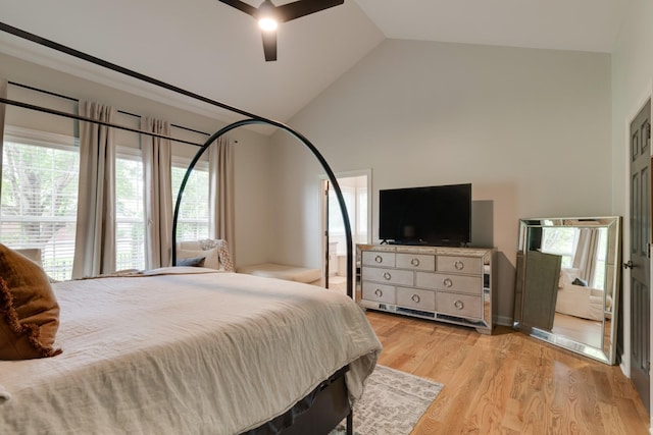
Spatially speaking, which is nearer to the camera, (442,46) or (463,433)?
(463,433)

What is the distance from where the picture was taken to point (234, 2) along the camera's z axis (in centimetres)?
204

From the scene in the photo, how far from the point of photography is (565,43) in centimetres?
313

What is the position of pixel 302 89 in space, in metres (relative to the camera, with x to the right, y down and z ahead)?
(-0.38, -2.03, 4.98)

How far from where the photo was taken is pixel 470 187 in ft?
11.6

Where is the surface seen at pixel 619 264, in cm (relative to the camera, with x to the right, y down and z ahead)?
(243, 39, 262)

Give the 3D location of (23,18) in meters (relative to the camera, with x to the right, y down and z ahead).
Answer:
(-2.66, -1.75, 2.78)

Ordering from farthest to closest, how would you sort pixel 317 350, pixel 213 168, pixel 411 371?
pixel 213 168
pixel 411 371
pixel 317 350

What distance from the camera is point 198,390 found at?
0.96 meters

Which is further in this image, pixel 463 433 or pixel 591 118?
pixel 591 118

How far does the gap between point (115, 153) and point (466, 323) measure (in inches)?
175

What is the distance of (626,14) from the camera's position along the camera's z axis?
7.94 feet

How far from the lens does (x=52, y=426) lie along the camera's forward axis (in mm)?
692

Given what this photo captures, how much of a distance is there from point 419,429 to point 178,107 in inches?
181

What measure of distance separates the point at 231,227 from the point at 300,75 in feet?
8.32

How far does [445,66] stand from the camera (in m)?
4.05

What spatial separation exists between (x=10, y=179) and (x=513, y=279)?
531 cm

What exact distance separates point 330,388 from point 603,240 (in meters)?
2.76

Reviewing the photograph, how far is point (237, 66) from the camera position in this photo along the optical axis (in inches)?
161

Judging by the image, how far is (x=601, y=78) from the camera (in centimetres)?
311

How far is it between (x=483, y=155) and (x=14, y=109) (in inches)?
194

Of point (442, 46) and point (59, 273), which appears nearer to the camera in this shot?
point (59, 273)

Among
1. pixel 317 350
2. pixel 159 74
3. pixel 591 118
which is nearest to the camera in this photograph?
pixel 317 350
